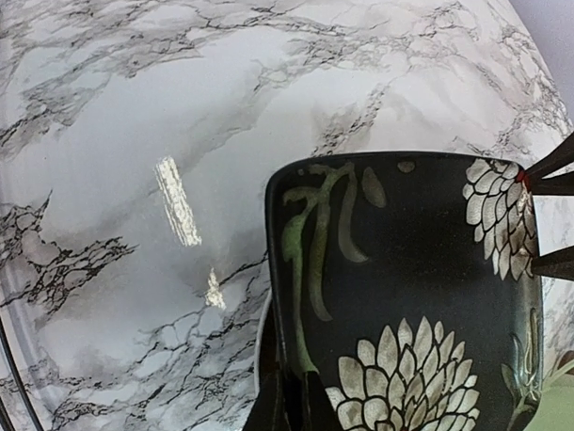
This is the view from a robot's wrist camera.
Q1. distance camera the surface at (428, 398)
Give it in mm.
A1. 133

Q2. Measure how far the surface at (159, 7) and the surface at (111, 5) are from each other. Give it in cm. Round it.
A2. 4

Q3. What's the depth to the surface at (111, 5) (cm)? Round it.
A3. 16

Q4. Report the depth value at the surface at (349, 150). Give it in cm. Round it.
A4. 19

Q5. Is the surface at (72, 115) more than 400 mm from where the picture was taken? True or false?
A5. False.

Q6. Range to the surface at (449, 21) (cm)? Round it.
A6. 26

